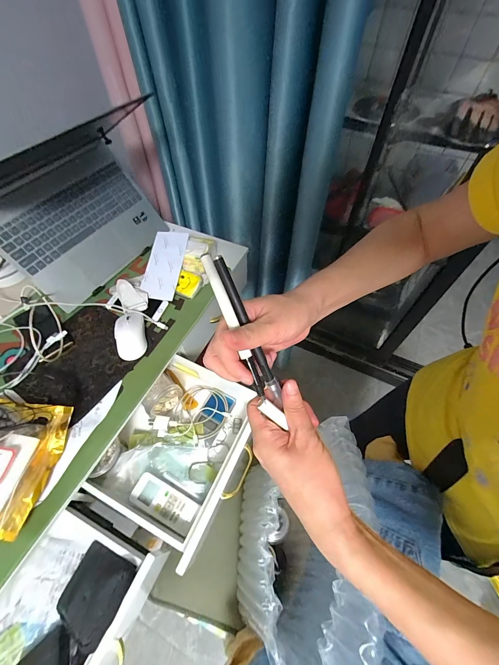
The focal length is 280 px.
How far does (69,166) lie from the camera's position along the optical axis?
653 mm

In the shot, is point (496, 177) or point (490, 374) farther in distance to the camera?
point (490, 374)

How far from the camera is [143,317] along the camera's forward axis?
0.635 metres

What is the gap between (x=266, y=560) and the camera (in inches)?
14.58

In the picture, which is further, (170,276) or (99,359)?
(170,276)

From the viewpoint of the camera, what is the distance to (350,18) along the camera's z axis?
47.3cm

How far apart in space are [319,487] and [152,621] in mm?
1166

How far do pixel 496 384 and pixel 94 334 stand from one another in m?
0.685

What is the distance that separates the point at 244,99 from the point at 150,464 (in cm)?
81.2

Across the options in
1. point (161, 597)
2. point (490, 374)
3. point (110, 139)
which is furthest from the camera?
point (110, 139)

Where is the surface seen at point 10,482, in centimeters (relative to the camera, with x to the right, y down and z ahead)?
(-37.4, 23.5, 44.2)

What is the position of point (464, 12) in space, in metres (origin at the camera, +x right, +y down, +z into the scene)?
(0.881, -1.312, 1.157)

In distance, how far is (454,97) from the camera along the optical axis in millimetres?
1393

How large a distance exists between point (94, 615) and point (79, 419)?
28.5 cm

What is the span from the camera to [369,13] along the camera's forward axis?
483 millimetres

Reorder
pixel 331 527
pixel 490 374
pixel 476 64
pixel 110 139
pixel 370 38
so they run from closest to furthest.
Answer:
1. pixel 331 527
2. pixel 490 374
3. pixel 370 38
4. pixel 110 139
5. pixel 476 64

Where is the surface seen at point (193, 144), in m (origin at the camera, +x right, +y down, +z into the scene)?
(-0.151, -0.502, 0.753)

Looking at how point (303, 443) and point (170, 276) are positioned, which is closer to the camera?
point (303, 443)

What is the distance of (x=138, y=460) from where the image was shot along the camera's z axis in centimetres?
56.6

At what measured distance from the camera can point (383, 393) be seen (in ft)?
4.514

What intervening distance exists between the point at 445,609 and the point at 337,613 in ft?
0.522

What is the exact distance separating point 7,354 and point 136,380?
290 millimetres

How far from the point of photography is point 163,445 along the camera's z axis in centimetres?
57.7
